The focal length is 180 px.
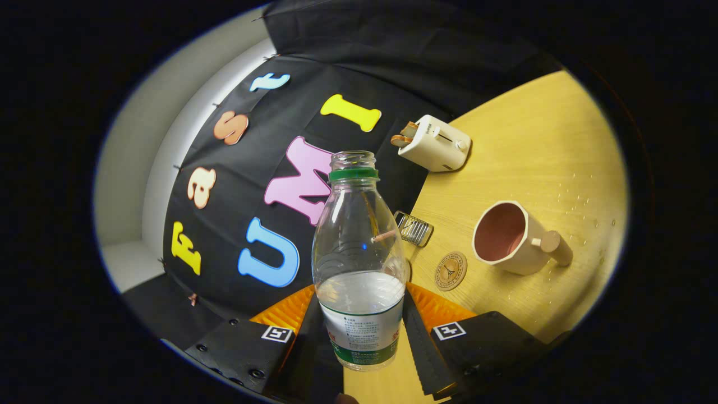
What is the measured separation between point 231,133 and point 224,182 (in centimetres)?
30.6

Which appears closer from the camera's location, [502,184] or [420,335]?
[420,335]

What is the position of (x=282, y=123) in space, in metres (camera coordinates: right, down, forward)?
(-0.395, -0.470, 0.724)

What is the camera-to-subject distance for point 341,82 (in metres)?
0.77

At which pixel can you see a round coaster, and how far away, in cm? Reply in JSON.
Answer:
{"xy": [450, 271], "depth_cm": 33.4}

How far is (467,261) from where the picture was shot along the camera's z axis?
31.0cm

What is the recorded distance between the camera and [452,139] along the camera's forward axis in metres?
0.42

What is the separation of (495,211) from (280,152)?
31.83 inches

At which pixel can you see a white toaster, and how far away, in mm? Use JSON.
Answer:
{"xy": [436, 145], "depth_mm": 433}

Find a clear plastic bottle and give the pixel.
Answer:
(360, 247)

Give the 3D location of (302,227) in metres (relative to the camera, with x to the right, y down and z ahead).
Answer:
(-0.257, 0.084, 0.713)

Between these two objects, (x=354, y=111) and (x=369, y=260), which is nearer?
(x=369, y=260)

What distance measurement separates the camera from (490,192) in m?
0.35

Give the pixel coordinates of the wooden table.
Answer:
(539,151)

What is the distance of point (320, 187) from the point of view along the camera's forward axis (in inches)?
28.62

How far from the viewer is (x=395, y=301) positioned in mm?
100

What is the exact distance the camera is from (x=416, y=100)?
32.01 inches

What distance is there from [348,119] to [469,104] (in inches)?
26.38

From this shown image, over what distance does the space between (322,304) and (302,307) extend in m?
0.01

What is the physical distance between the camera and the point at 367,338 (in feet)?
0.31

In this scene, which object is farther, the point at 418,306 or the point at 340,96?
the point at 340,96

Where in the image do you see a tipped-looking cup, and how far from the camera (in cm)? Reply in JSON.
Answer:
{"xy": [514, 238], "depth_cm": 18.6}
